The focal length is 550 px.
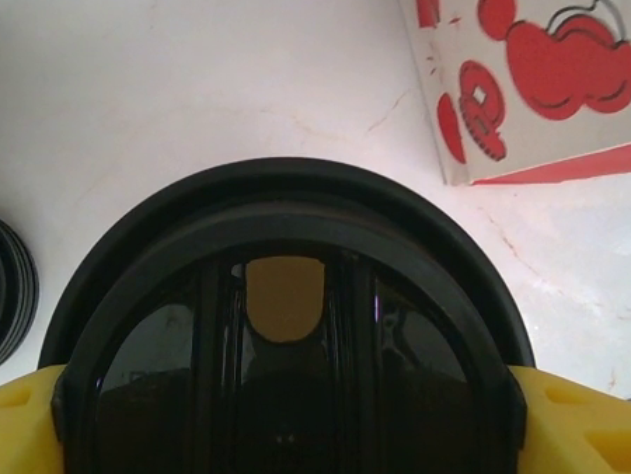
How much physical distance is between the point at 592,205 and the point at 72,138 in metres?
0.32

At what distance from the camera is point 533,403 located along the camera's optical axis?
0.08 meters

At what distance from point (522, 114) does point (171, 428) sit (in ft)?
0.70

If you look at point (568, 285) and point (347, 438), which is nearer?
point (347, 438)

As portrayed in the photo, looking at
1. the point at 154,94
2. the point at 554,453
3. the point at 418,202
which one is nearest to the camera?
the point at 554,453

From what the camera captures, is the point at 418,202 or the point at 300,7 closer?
the point at 418,202

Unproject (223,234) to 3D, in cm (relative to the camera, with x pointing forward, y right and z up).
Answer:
(8.6, -1.5, 0.0)

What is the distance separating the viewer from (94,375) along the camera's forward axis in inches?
3.32

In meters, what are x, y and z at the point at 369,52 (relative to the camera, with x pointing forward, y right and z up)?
(0.326, 0.032, 0.111)

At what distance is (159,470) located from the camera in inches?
3.36

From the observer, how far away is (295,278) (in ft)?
0.30

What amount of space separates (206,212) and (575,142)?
0.18 meters

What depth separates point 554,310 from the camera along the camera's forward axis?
0.35 meters

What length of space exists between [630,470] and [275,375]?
0.05 metres

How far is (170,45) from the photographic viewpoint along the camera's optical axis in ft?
0.99

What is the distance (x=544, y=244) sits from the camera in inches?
13.70

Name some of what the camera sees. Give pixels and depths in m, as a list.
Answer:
- black lid [156, 380]: 0.086 m
- red-and-white paper bag [561, 3]: 0.196 m

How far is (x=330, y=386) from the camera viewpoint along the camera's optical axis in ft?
0.30
